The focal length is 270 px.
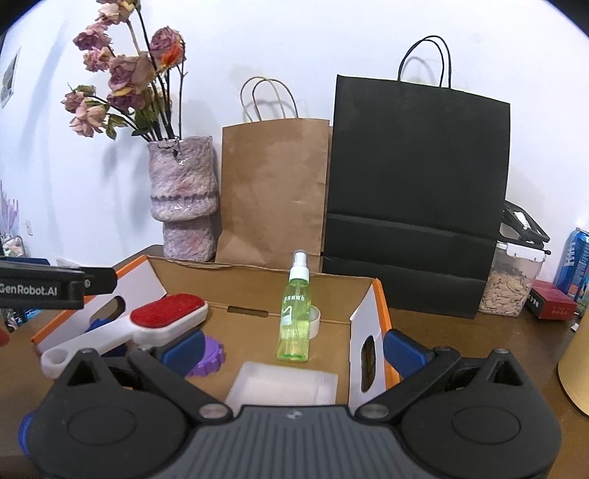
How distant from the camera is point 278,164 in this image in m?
0.414

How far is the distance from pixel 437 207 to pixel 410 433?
34.4 cm

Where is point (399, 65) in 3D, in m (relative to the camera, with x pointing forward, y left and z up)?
(0.344, -0.174, 0.340)

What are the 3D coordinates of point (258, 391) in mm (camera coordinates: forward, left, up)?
(198, 29, -98)

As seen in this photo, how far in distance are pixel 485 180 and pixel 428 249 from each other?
128 millimetres

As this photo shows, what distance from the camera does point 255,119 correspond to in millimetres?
457

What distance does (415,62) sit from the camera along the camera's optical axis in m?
0.335

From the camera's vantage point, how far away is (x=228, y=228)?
505 mm

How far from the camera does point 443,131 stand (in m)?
0.288

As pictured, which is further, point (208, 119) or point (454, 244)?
point (208, 119)

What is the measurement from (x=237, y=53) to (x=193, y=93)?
12.7cm

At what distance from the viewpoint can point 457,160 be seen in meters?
0.294

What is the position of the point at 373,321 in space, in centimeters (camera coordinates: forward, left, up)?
(27.1, -8.1, -5.6)

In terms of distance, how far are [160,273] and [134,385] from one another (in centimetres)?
33.7

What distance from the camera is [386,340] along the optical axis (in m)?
0.131

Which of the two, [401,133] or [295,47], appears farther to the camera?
[295,47]

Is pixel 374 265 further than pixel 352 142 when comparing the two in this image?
Yes

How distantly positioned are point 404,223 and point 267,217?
21.7 cm

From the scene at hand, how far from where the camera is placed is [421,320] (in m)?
0.361

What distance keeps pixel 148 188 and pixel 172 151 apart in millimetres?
252

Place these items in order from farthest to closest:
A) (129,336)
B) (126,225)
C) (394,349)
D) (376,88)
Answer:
1. (126,225)
2. (376,88)
3. (129,336)
4. (394,349)

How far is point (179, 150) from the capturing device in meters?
0.399

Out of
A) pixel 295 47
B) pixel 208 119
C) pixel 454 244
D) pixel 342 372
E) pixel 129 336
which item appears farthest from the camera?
pixel 208 119
